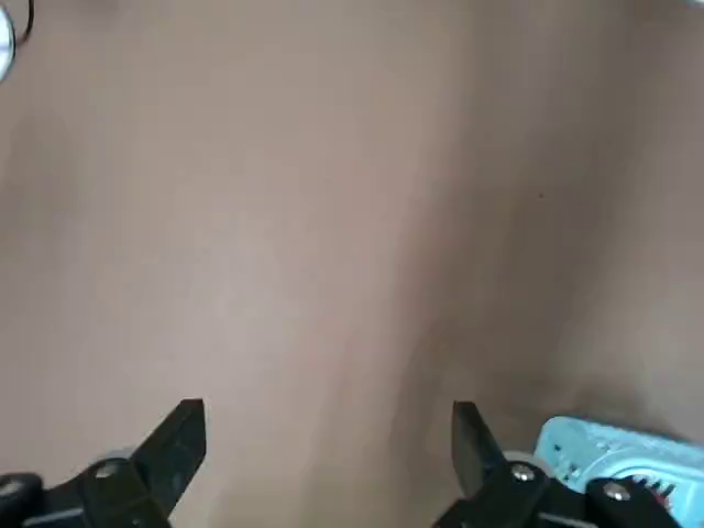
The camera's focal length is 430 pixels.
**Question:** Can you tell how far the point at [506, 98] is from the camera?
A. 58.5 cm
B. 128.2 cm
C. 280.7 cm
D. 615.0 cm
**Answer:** A.

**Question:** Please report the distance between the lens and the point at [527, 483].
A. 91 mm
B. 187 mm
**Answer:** A.

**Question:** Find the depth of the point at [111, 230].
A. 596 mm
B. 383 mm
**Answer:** A.

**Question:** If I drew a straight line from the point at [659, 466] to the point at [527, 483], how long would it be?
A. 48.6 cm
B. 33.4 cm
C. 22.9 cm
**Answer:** A.

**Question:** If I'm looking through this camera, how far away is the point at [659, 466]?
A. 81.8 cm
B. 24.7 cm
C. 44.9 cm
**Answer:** C.

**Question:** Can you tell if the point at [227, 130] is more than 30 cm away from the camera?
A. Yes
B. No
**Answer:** A.

